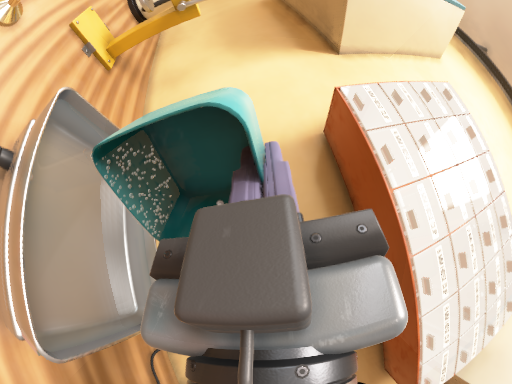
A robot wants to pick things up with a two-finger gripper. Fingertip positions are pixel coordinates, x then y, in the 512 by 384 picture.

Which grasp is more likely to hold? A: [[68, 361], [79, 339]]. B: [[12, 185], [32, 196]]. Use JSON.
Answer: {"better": "B", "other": "finger_hits_object"}

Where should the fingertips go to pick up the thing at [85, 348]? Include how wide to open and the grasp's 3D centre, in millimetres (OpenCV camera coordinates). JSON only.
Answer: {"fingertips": [[7, 194], [34, 203]], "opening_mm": 27, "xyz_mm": [-173, 5, 70]}

